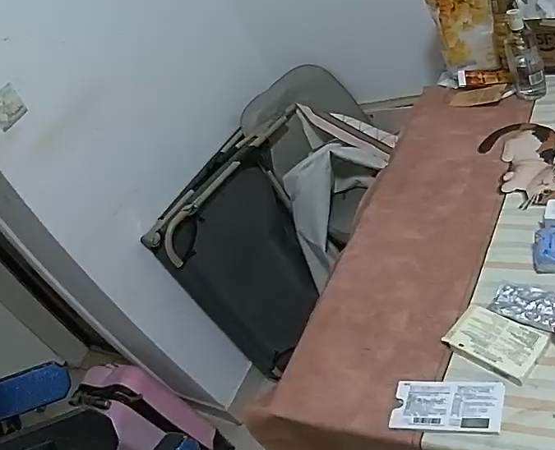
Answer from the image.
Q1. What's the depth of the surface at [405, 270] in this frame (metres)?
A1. approximately 0.834 m

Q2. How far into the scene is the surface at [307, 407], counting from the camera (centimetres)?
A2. approximately 71.9 cm

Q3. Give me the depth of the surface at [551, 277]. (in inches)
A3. approximately 26.3 in

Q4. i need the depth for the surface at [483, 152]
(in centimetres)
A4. approximately 98.2 cm

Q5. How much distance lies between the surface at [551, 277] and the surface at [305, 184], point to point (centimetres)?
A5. approximately 102.5 cm

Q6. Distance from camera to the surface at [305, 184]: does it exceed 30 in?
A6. yes

